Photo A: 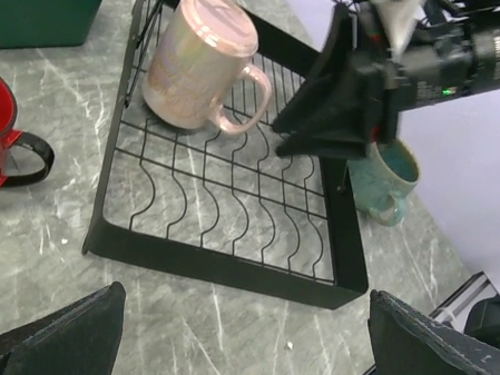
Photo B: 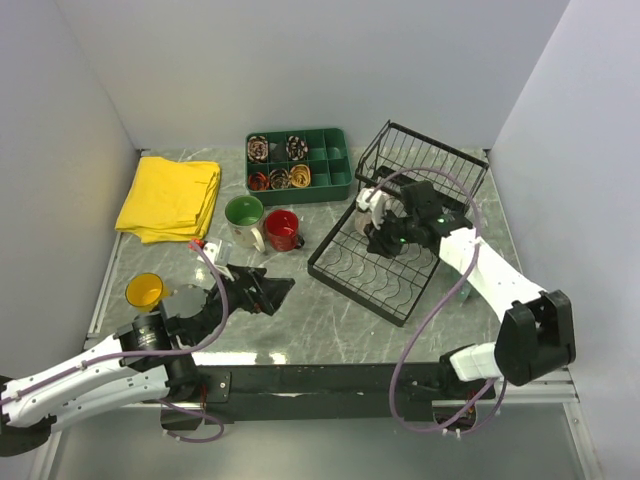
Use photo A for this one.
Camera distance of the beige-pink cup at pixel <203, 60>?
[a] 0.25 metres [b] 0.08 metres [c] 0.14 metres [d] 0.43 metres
d
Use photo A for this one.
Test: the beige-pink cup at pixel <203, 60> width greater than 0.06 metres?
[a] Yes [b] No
a
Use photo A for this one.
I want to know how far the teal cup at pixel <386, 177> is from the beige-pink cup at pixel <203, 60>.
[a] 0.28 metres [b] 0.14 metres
a
